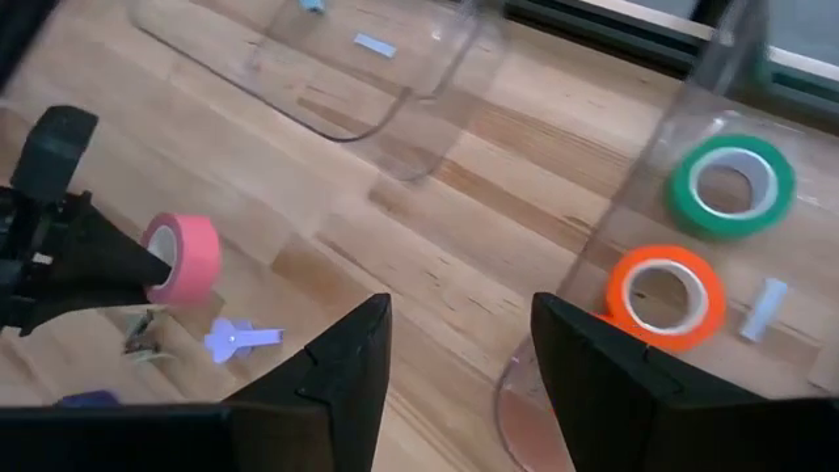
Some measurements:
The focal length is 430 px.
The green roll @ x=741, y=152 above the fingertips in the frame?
Yes.
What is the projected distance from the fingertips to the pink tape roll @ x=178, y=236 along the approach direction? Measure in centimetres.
Looking down the gripper's axis, the fingertips are behind the pink tape roll @ x=178, y=236 by 16.4 centimetres.
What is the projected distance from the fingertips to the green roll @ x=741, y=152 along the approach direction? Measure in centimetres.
Looking down the gripper's axis, the fingertips are behind the green roll @ x=741, y=152 by 15.2 centimetres.
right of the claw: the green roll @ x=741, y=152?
yes
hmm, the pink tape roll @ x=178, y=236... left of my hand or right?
Relative to my fingers, the pink tape roll @ x=178, y=236 is on my left.
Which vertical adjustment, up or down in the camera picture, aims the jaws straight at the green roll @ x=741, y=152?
In this camera frame, the fingers aim at the green roll @ x=741, y=152 once they move up.
